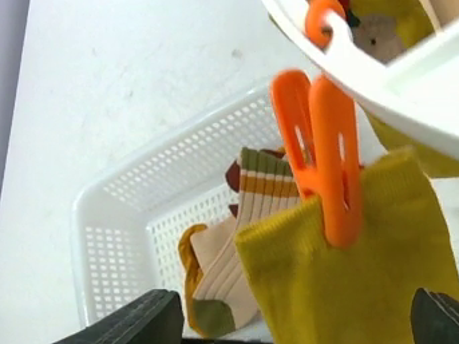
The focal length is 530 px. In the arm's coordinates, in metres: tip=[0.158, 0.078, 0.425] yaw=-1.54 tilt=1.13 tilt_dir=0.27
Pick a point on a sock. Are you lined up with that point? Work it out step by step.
Sock: pixel (333, 304)
Spot straight below the gripper: (333, 302)
Gap right in the picture ≈ -0.001 m
Gap up in the picture ≈ 0.000 m
Picture right, in the arm's axes = (cos(yaw), sin(yaw)) = (cos(-1.54), sin(-1.54)) = (0.031, -1.000)
Picture up, in the arm's axes = (-sin(yaw), cos(yaw)) = (1.000, 0.031)
Move = gap right · picture right + gap up · picture up = -0.001 · (0.031, -1.000) + 0.000 · (1.000, 0.031) = (0.000, 0.001) m
New position = tip + move = (0.158, 0.078) + (0.000, 0.001) = (0.158, 0.079) m
Length of the move = √(0.000² + 0.001²) = 0.001 m
Lined up (within 0.02 m)? 0.001 < 0.02, so yes
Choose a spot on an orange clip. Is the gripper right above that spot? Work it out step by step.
Orange clip: pixel (316, 115)
Spot straight below the gripper: (333, 302)
Gap right in the picture ≈ 0.013 m, after correcting for the viewing angle (in raw pixels, the point is left of the landing spot)
Gap up in the picture ≈ 0.048 m
Picture right, in the arm's axes = (cos(yaw), sin(yaw)) = (cos(-1.54), sin(-1.54)) = (0.031, -1.000)
Picture up, in the arm's axes = (-sin(yaw), cos(yaw)) = (1.000, 0.031)
Move = gap right · picture right + gap up · picture up = 0.013 · (0.031, -1.000) + 0.048 · (1.000, 0.031) = (0.048, -0.012) m
New position = tip + move = (0.158, 0.078) + (0.048, -0.012) = (0.206, 0.066) m
Length of the move = √(0.048² + (-0.012)²) = 0.049 m
Lined up (within 0.02 m)? 0.049 ≥ 0.02, so no
